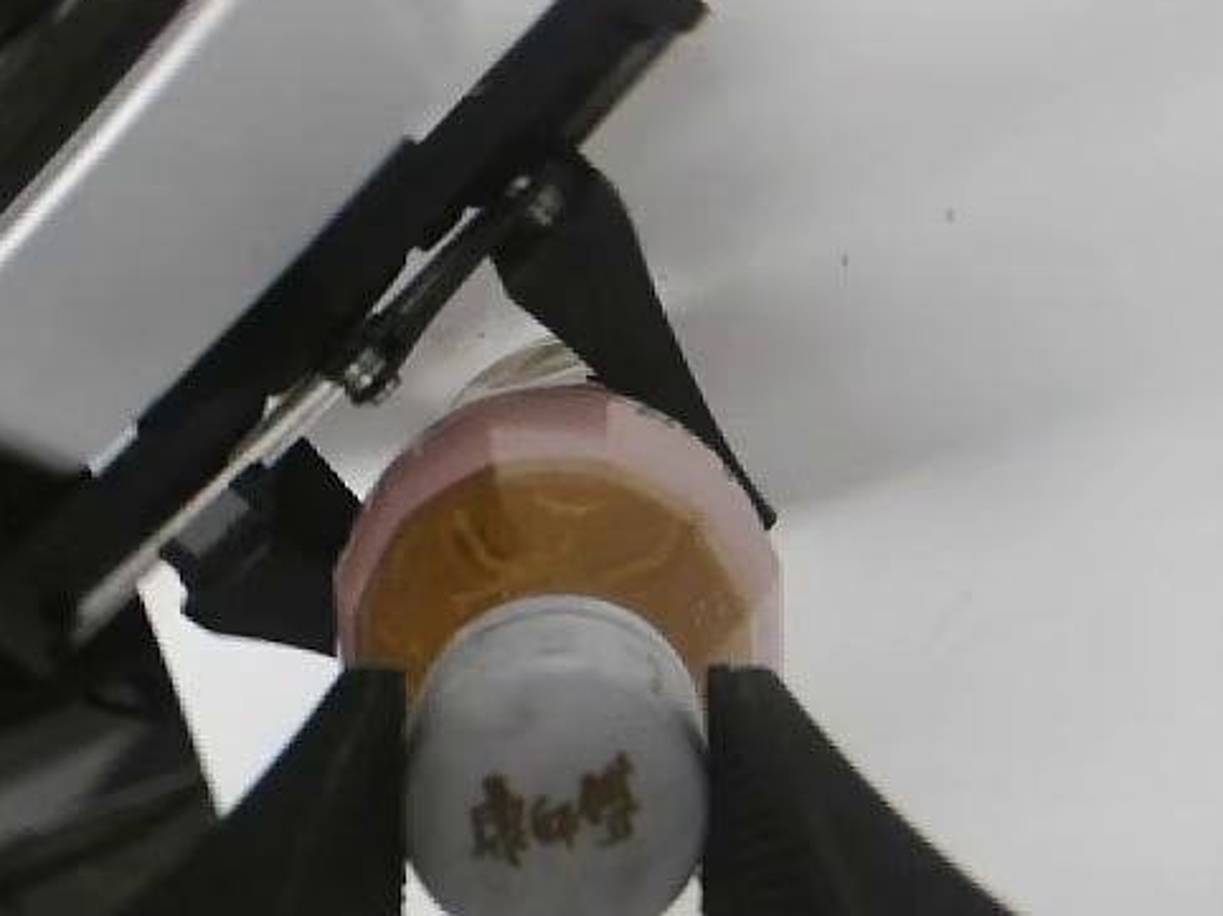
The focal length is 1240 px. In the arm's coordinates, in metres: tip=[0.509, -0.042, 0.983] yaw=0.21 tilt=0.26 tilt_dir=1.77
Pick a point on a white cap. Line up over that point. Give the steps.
White cap: pixel (554, 805)
Where the gripper would land: (559, 765)
Error right in the image ≈ -0.001 m
Error up in the image ≈ 0.001 m
Image right, in the arm's axes = (cos(yaw), sin(yaw)) = (cos(0.21), sin(0.21)) = (0.978, 0.208)
Image up, in the arm's axes = (-sin(yaw), cos(yaw)) = (-0.208, 0.978)
Move = error right × image right + error up × image up = -0.001 × (0.978, 0.208) + 0.001 × (-0.208, 0.978) = (-0.001, 0.001) m
Target = tip + move = (0.509, -0.042) + (-0.001, 0.001) = (0.508, -0.041) m
Distance to move = √((-0.001)² + 0.001²) = 0.001 m
Already lined up (within 0.02 m)? 0.001 < 0.02, so yes
